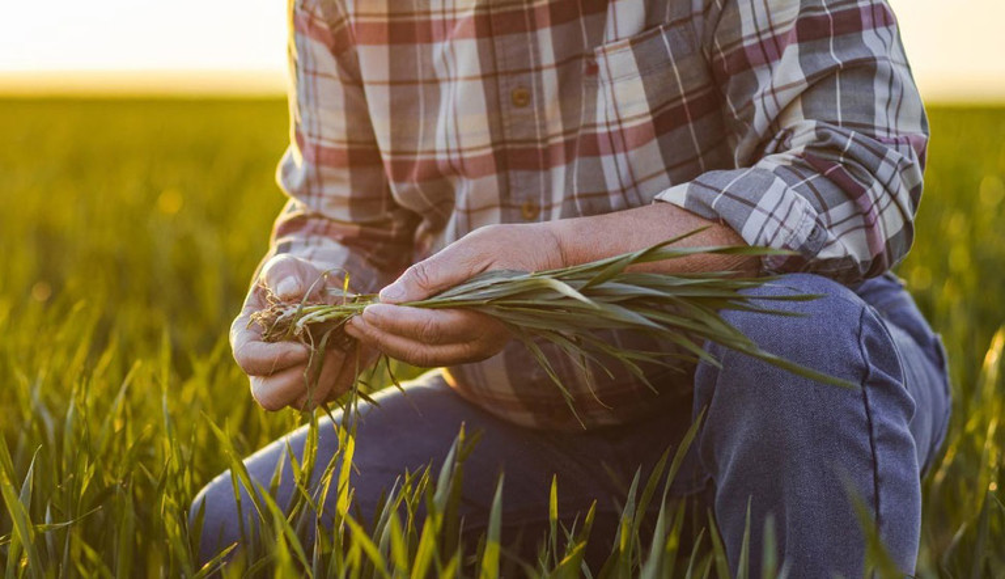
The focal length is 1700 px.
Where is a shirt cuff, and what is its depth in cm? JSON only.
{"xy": [755, 215], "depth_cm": 133.8}
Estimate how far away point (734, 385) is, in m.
1.327
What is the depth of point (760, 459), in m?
1.320
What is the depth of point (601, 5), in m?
1.535
